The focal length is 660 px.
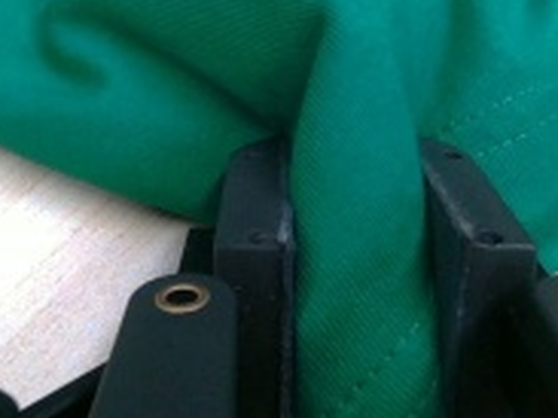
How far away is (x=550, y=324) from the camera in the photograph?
0.07 m

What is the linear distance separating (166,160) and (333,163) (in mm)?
26

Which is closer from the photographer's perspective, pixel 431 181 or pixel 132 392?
pixel 132 392

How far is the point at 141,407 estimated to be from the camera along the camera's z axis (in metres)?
0.06

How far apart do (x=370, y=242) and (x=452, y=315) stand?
13 millimetres

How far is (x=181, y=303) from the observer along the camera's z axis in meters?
0.07

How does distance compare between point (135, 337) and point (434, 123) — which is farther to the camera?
point (434, 123)

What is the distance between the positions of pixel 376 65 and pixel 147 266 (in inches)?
1.80

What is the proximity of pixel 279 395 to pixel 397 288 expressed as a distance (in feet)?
0.06

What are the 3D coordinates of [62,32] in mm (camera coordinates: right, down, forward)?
(-35, -29, 106)

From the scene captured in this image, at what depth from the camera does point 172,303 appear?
7.1 cm

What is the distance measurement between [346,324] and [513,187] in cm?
4.0

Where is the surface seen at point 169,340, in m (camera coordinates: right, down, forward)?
(-0.010, 0.012, 0.064)

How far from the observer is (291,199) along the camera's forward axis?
0.277 feet

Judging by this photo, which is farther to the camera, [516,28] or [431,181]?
[516,28]

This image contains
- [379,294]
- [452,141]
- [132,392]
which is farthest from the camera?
[452,141]

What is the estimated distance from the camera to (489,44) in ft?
0.37

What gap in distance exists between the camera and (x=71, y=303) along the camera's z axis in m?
0.11

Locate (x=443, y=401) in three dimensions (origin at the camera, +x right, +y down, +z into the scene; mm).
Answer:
(19, 22, 78)

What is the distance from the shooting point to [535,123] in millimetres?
111

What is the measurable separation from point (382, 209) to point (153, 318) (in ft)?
0.10

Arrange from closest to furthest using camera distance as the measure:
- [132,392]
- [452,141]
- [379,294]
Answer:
[132,392] < [379,294] < [452,141]

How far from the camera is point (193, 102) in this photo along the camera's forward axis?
0.10 metres
